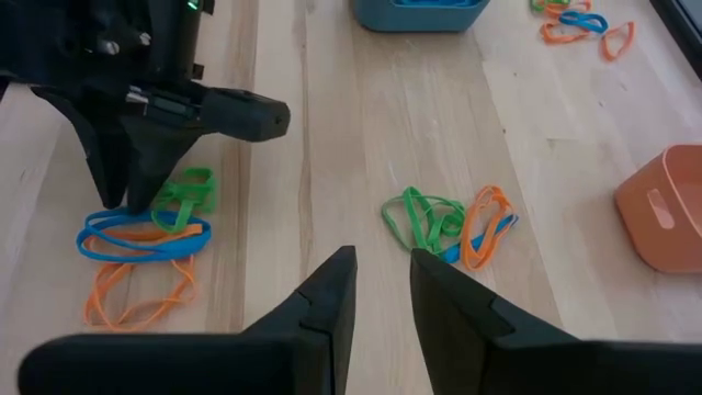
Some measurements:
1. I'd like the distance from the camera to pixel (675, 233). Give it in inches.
~10.6in
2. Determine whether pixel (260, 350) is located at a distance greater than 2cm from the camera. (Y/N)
Y
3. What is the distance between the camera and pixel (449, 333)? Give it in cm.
~7.5cm
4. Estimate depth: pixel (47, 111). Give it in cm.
~26.7cm
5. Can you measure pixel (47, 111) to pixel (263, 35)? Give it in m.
~0.186m
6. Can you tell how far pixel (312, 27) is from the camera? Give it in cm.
~35.6cm
